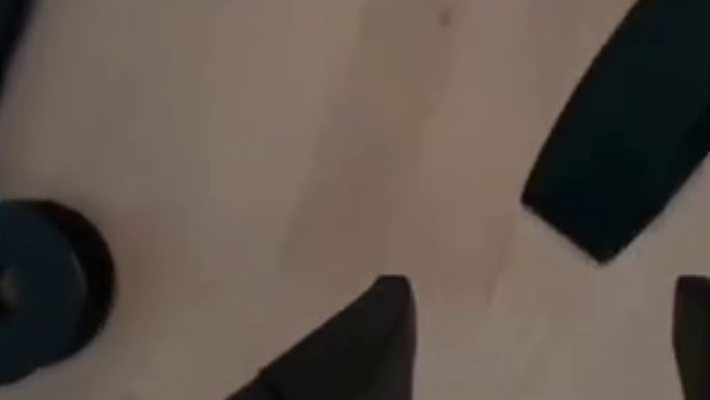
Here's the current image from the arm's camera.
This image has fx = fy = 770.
### What's the distance from my viewpoint to point column 443, row 67?
approximately 12.2 inches

### So how far away from us is point column 334, row 22 in this picture?
approximately 12.4 inches

### How far is it from point column 443, row 67 over to point column 334, row 22?
approximately 1.9 inches

### What's the z-distance of point column 465, row 297 from the camera?
approximately 12.1 inches

### depth from camera for point column 429, row 289
approximately 12.2 inches

